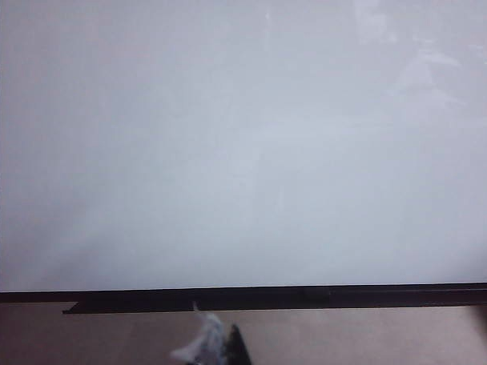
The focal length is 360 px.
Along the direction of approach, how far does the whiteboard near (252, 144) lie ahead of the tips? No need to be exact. About 12 inches
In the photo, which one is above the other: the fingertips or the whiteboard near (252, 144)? The whiteboard near (252, 144)
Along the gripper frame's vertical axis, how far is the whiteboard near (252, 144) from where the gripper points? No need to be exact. Down 3 inches
